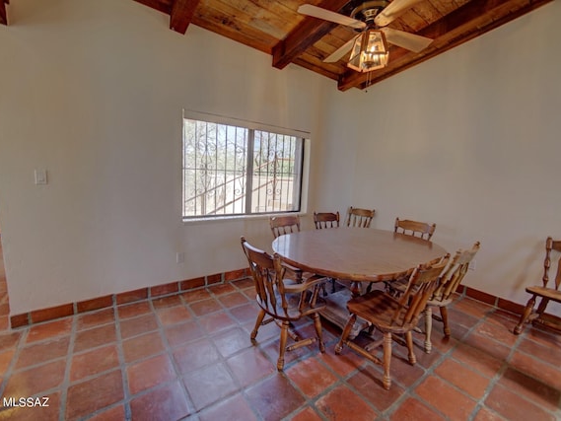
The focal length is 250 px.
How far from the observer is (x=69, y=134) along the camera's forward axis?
2039mm

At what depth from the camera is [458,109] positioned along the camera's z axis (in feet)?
9.06

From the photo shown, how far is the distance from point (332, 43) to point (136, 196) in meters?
2.65

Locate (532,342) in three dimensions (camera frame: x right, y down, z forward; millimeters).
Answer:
(2075, 1086, 2071)

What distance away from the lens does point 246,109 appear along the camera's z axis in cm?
289

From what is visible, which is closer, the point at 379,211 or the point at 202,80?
the point at 202,80

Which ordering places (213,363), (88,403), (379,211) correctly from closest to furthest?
(88,403), (213,363), (379,211)

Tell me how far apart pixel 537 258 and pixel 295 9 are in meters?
3.20

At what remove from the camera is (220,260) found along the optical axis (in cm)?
296

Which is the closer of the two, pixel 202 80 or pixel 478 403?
pixel 478 403

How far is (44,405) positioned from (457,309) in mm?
3316

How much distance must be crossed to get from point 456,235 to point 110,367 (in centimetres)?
343

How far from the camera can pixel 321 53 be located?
3.03 meters

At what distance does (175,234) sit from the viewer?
8.66 feet

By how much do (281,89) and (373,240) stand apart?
2.14 m

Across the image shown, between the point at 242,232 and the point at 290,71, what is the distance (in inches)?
83.4

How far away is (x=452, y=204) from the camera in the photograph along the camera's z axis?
286 cm

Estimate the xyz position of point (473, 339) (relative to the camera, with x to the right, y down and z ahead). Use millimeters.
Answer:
(1603, 1070, 2086)

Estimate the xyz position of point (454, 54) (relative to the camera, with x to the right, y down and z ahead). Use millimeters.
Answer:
(1909, -1714, 2764)

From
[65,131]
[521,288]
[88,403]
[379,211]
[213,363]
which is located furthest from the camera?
[379,211]

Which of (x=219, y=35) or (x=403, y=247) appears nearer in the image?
(x=403, y=247)

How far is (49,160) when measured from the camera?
78.5 inches

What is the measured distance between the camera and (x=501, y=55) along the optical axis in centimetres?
247
